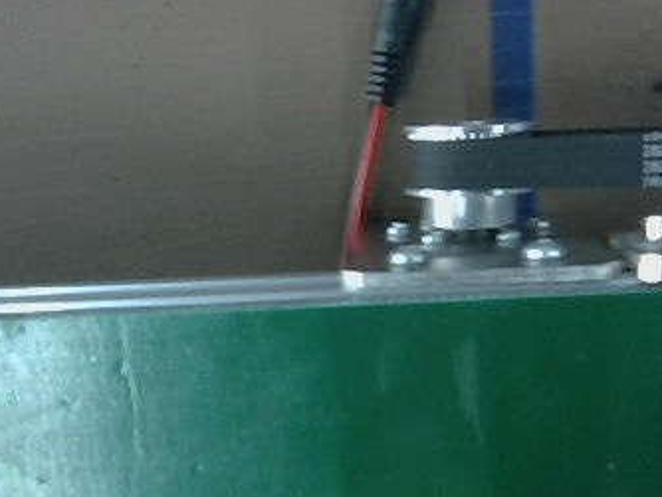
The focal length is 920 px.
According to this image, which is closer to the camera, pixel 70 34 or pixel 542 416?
pixel 542 416

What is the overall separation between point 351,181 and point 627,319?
3.45 inches

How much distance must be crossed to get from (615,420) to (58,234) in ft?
0.472

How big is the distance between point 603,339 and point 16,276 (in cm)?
15.0

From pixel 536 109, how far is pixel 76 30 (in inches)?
4.43

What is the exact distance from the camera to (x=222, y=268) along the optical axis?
0.231 metres

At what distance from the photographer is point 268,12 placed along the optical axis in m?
0.221

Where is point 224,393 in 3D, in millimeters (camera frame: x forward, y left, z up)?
(165, 19, -26)

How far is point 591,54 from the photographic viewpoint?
0.218 metres

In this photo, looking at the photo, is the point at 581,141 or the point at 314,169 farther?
the point at 314,169

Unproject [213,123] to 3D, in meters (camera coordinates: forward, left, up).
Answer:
(0.226, 0.029, 0.030)

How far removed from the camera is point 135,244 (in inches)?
9.16

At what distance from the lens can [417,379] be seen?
162mm

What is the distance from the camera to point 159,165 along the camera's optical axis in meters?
0.229

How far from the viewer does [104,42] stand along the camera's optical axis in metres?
0.225

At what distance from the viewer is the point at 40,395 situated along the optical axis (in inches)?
6.63

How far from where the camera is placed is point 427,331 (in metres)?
0.160

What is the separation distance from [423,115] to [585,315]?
3.18 inches

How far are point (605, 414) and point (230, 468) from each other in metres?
0.068

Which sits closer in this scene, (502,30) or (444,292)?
(444,292)

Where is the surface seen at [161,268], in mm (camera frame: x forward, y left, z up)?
(233, 43, -5)
